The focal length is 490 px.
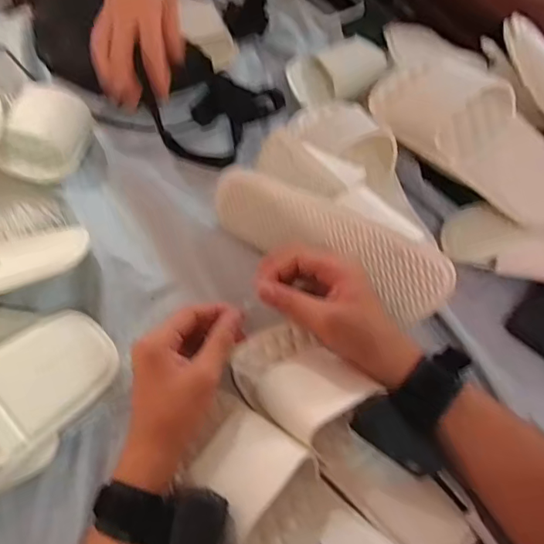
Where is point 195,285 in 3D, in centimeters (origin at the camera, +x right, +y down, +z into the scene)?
(-8.2, 1.5, 50.0)

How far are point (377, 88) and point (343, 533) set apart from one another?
0.471 meters

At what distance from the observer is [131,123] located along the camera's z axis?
0.628m

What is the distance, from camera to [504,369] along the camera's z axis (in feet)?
1.573

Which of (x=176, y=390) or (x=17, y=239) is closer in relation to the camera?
(x=176, y=390)

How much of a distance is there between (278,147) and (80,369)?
0.998ft

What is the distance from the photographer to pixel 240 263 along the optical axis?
1.665ft

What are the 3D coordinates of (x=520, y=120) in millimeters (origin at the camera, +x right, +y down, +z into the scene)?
(249, -153, 539)

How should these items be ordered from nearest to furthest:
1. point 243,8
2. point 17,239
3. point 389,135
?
point 17,239
point 389,135
point 243,8

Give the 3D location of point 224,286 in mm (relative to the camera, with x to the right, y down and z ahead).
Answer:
(-52, 16, 499)

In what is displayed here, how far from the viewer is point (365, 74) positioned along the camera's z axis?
25.57 inches

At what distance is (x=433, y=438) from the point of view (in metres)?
0.398

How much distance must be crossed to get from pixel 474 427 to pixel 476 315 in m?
0.140

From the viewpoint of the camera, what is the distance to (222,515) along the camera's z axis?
0.349 meters

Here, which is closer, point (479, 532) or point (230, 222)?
point (479, 532)

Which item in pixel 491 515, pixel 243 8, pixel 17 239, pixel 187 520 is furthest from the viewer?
pixel 243 8

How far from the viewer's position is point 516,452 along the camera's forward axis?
1.253 ft

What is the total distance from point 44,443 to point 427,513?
0.316m

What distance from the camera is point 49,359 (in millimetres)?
419

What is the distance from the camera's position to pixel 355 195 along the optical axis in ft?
1.576

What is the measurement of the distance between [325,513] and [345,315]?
15.6 cm

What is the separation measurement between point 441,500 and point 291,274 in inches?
8.43
